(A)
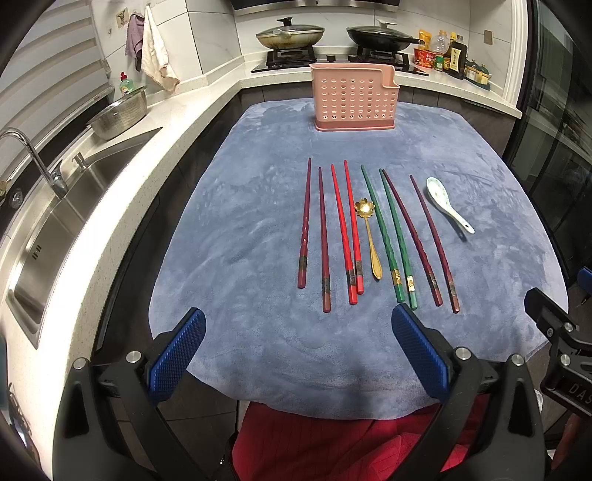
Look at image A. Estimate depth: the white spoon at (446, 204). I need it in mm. 291 millimetres
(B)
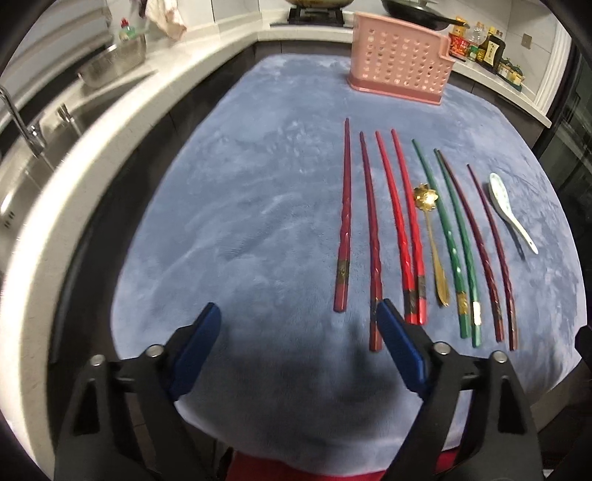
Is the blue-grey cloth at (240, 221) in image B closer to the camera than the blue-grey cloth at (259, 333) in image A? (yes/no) yes
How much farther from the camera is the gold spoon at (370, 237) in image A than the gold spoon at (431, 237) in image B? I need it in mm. 97 millimetres
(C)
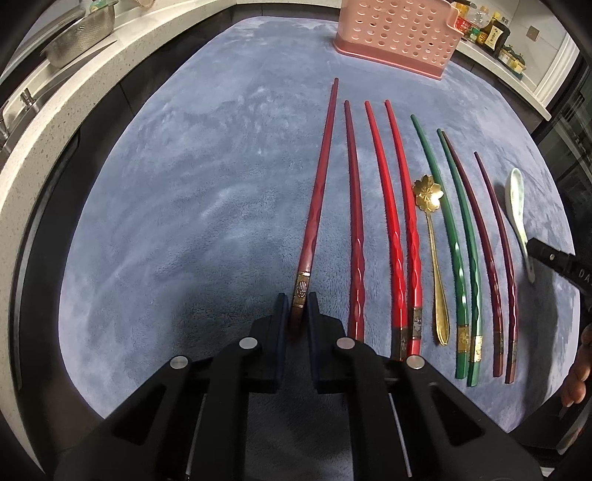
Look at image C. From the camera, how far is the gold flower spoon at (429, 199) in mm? 142 millimetres
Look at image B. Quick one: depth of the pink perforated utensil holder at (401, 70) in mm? 271 millimetres
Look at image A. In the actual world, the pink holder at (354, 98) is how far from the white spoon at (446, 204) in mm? 279 millimetres
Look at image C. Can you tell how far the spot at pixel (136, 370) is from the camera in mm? 99 millimetres
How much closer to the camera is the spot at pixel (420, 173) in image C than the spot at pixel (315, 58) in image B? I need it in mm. 251 millimetres
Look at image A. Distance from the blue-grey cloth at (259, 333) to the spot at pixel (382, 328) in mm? 131 millimetres
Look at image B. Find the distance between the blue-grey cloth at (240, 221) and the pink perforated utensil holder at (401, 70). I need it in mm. 357 millimetres
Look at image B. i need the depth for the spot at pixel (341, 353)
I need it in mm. 145 millimetres
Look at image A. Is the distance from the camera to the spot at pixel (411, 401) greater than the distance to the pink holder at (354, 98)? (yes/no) no
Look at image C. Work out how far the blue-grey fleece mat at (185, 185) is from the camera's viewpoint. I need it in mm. 146 millimetres
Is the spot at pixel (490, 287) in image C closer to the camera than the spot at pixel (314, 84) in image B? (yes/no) yes
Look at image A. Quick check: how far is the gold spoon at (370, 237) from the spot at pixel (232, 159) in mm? 307 millimetres
